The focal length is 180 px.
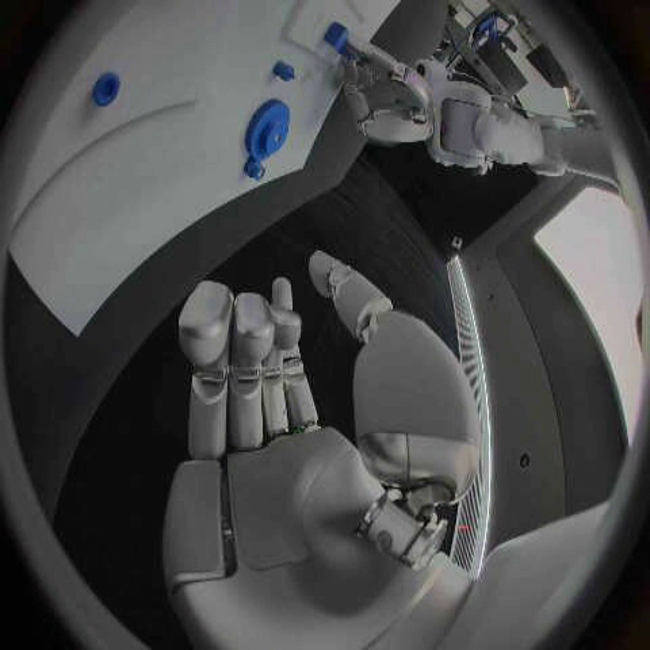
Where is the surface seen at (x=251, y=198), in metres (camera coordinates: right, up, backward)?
(-0.106, 0.152, -0.240)

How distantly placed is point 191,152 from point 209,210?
0.071 meters

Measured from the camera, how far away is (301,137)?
22.2 cm

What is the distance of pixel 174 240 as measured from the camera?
147 millimetres

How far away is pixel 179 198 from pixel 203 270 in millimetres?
135

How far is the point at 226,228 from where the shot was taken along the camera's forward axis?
0.760ft

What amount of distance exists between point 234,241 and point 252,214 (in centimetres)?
4.8

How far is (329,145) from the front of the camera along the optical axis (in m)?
0.331

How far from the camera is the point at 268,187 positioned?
26.2cm

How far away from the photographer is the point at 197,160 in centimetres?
10.9

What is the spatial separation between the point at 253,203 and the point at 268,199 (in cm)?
4.5

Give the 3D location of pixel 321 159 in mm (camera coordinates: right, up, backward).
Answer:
(2, 302, -353)

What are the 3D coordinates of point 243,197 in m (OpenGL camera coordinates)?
(-0.111, 0.143, -0.220)

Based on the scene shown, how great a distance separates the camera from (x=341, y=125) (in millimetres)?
296

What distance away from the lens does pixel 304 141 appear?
237 millimetres

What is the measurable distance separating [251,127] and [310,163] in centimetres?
23.2

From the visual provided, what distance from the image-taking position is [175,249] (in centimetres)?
15.8
